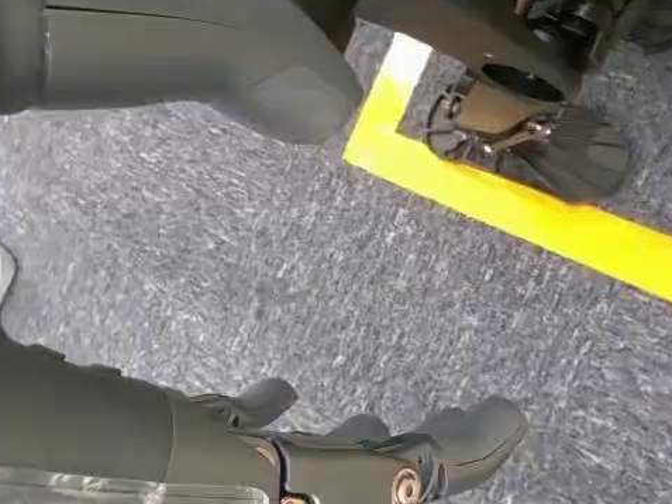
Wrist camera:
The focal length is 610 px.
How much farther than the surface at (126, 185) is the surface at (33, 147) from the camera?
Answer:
15.9 centimetres
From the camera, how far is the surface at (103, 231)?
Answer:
105.1 centimetres
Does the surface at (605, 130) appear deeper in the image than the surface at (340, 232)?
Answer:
No
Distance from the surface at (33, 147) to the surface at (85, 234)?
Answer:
25.9 centimetres
